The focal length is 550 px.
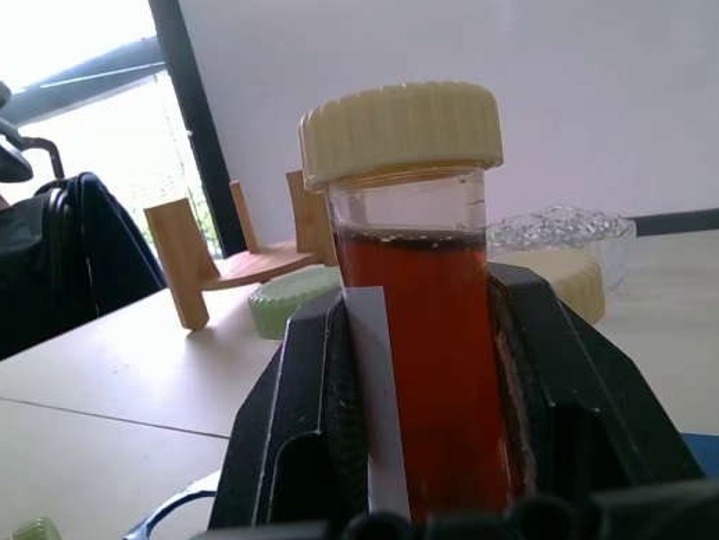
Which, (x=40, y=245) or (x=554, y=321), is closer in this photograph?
(x=554, y=321)

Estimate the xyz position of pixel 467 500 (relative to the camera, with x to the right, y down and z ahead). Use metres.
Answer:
(0.017, 0.036, 0.085)

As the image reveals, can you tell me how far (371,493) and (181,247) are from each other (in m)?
0.53

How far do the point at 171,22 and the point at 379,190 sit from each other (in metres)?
1.08

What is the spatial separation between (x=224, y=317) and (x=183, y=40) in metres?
0.63

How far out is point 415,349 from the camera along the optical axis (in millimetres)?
83

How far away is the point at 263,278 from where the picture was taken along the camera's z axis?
1.796 ft

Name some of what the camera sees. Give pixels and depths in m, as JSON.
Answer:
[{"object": "cream cap", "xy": [403, 128], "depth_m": 0.078}]

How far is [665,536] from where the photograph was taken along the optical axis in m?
0.05

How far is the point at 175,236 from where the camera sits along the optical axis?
57.1cm

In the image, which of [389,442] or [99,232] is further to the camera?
[99,232]

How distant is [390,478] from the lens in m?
0.09

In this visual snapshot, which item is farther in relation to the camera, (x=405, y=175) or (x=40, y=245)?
(x=40, y=245)

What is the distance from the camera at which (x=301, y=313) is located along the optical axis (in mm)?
90

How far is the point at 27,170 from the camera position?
1.02 metres

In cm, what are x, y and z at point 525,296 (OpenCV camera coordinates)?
(2.5, 0.4, 8.4)

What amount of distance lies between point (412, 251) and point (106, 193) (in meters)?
1.03

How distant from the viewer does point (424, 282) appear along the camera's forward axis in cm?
8.2
